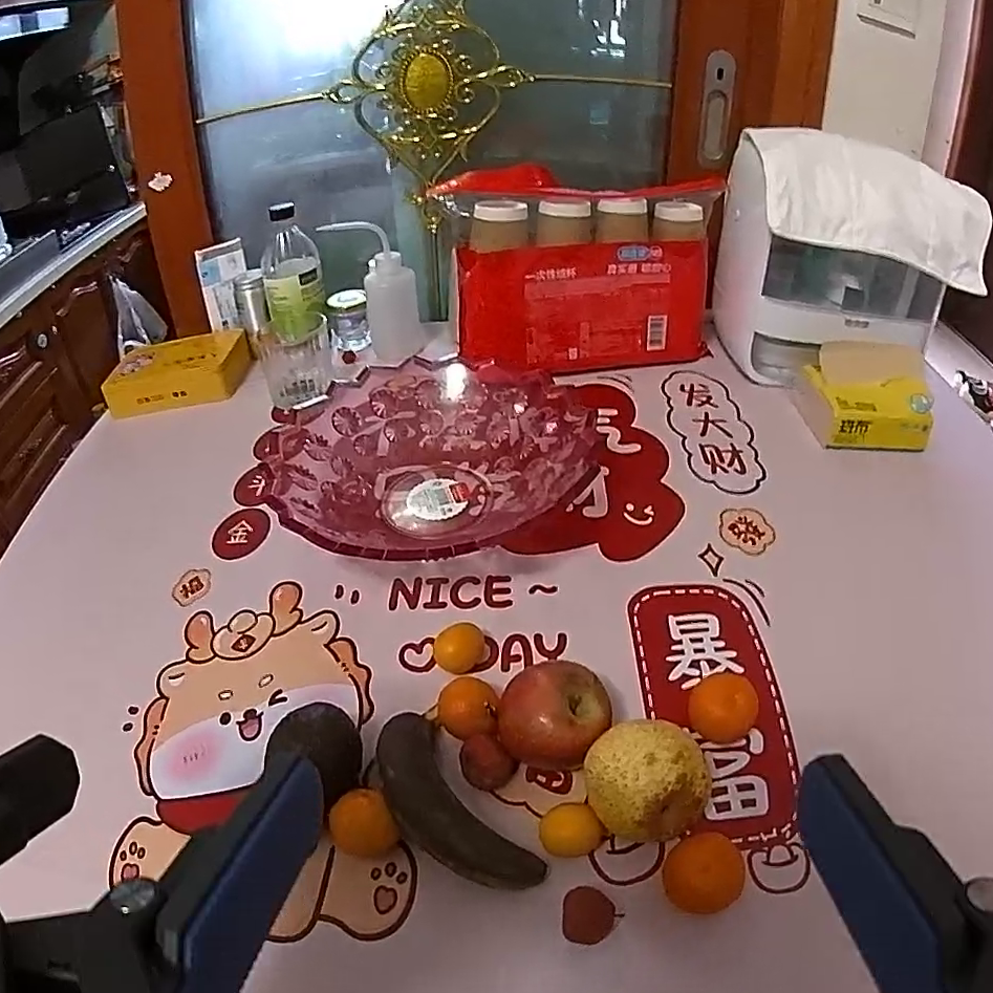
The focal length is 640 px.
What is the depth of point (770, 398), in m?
0.676
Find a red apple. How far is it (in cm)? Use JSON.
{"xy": [554, 709], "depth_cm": 35.0}
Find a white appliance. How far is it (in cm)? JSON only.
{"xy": [845, 235], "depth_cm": 52.2}
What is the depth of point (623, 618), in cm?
46.0
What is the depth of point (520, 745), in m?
0.354
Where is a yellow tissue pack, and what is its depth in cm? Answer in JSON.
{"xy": [868, 396], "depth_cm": 59.3}
